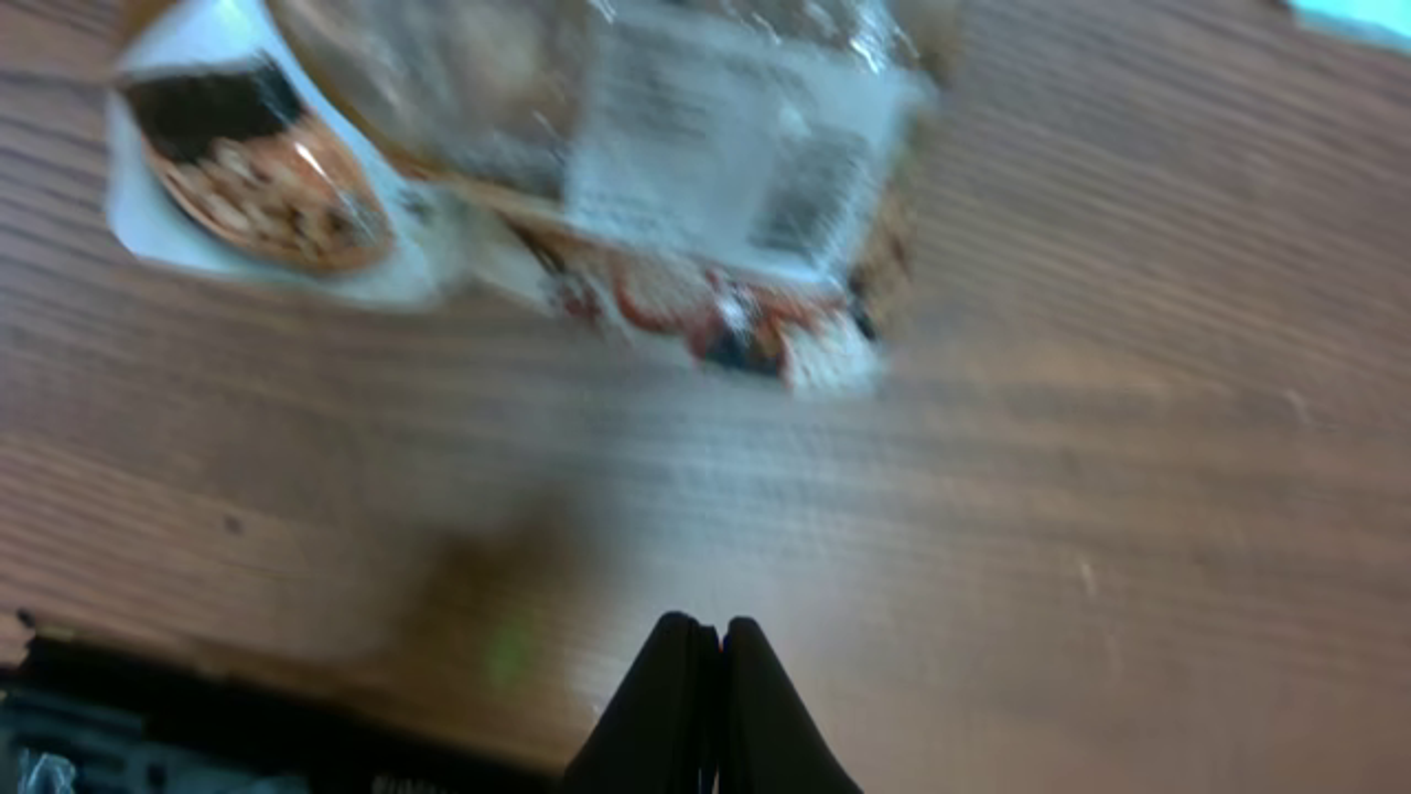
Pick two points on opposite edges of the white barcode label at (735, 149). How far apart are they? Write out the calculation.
Real span ~ 4.9 cm
Edges: (588, 107), (878, 190)
Apparent span = sqrt((878 - 588)**2 + (190 - 107)**2) = 302 px
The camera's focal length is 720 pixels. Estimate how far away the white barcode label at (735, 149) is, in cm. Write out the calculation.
Distance from the camera = focal length * real span / apparent span = 720 * 4.9 / 302 = 11.7 cm
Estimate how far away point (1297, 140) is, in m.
0.14
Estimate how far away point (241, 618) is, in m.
0.23
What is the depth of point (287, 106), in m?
0.11
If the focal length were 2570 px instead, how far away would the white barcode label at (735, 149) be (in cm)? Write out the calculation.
Distance from the camera = focal length * real span / apparent span = 2570 * 4.9 / 302 = 41.7 cm
